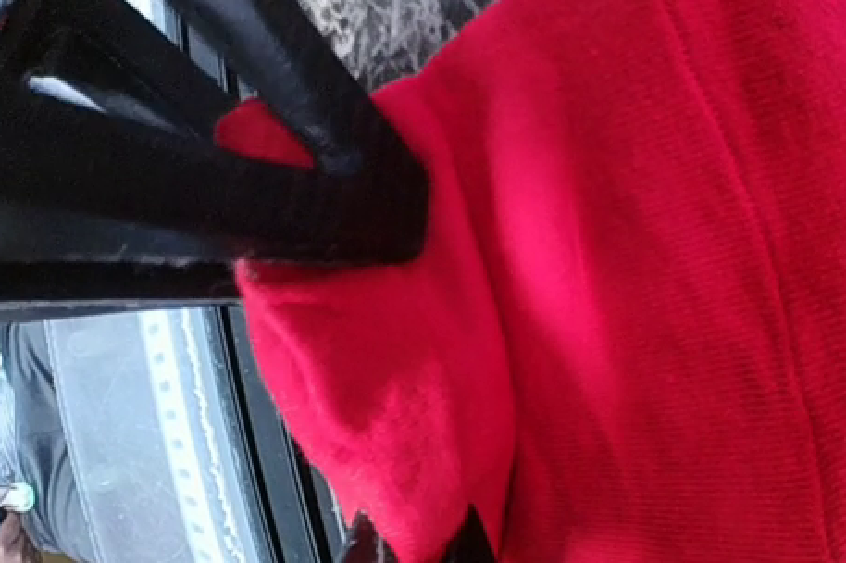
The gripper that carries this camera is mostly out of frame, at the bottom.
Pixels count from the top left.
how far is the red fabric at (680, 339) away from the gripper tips Approximately 1.6in.
